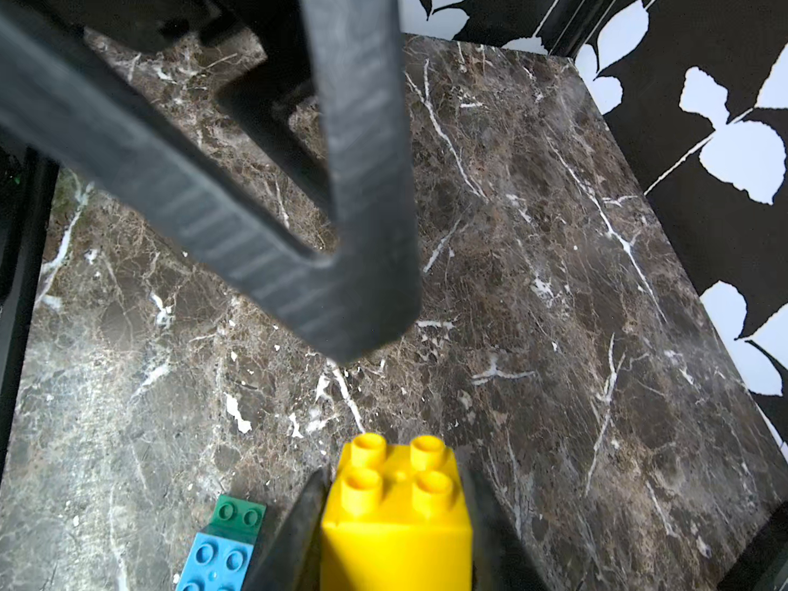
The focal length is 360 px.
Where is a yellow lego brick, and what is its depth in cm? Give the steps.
Position in the image: (394, 520)
Endpoints: (323, 511), (468, 513)
Span in the image = sqrt((468 - 323)^2 + (513 - 511)^2) = 145 px
Actual span: about 3.1 cm
Distance = focal length * actual span / span in the image = 360 * 3.1 / 145 = 7.7 cm
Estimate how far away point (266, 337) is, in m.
0.31
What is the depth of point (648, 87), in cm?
55.2
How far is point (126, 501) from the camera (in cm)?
23.9
